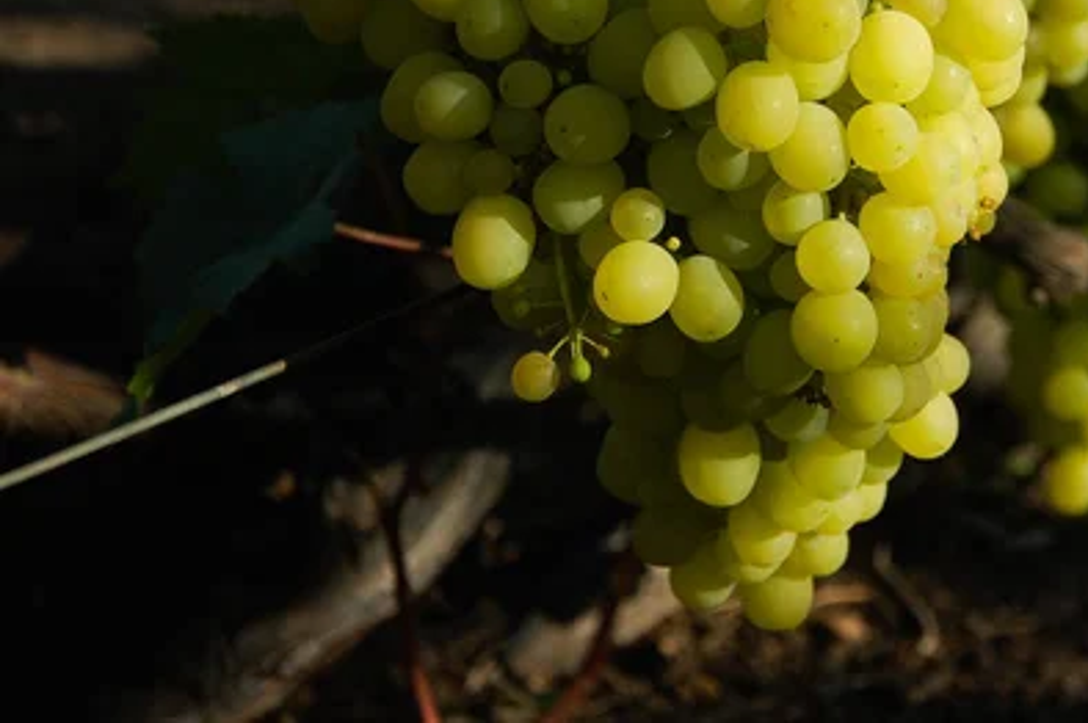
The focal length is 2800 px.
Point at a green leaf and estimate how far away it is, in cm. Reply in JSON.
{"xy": [247, 213], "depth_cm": 76.5}
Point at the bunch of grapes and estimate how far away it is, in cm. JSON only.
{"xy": [688, 155], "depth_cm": 60.5}
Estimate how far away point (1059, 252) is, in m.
0.894
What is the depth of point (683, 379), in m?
0.641
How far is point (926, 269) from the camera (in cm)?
60.8
